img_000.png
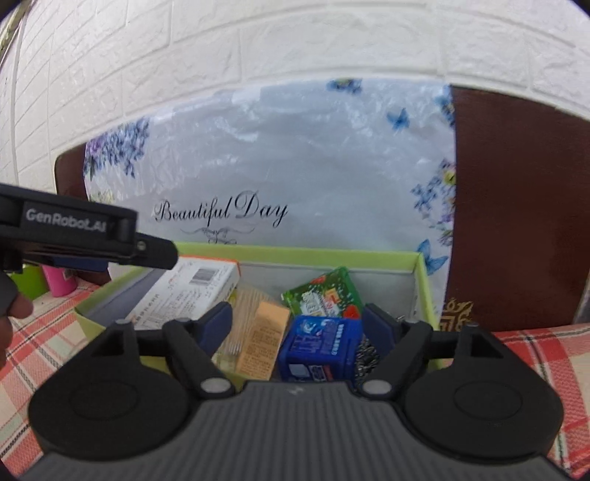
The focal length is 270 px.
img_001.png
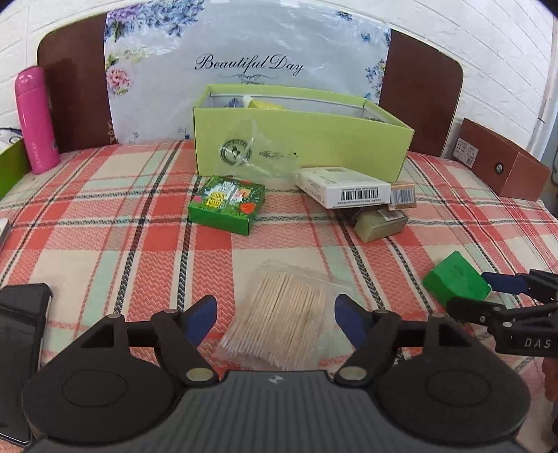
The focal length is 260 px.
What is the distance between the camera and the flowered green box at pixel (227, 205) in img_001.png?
Roughly 234 mm from the viewpoint.
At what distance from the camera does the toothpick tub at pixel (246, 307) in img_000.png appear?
The camera is 225 mm from the toothpick tub at pixel (246, 307) in img_000.png.
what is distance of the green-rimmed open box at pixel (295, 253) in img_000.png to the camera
Close to 257 mm.
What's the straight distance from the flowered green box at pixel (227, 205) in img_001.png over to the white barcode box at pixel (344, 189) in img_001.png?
Estimated: 105 mm.
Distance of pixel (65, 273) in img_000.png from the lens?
Around 365 mm.
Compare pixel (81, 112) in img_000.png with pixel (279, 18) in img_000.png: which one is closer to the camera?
That would be pixel (279, 18) in img_000.png.
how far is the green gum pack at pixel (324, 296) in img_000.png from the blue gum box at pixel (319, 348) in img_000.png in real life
63 mm
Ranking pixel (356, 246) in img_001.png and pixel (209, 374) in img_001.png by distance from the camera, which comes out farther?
Pixel (356, 246) in img_001.png is further.
